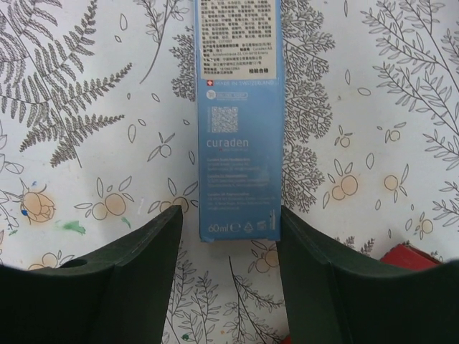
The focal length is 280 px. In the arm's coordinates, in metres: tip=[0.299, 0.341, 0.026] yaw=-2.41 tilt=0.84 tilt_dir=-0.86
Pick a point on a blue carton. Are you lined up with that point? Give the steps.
Blue carton: at (238, 34)
Going straight down, the gripper lands at: (227, 211)
Gap right in the image ~ 0.005 m
Gap up in the image ~ 0.080 m
Image right, in the arm's axes = (cos(yaw), sin(yaw)) = (cos(-2.41), sin(-2.41)) = (-0.744, -0.668)
Image up, in the arm's axes = (-sin(yaw), cos(yaw)) = (0.668, -0.744)
Move = gap right * image right + gap up * image up = 0.005 * (-0.744, -0.668) + 0.080 * (0.668, -0.744) = (0.050, -0.063) m
New position = tip + move = (0.299, 0.341) + (0.050, -0.063) = (0.349, 0.278) m
Length of the move = sqrt(0.050**2 + (-0.063)**2) = 0.080 m
Lined up (within 0.02 m)? 0.080 >= 0.02, so no
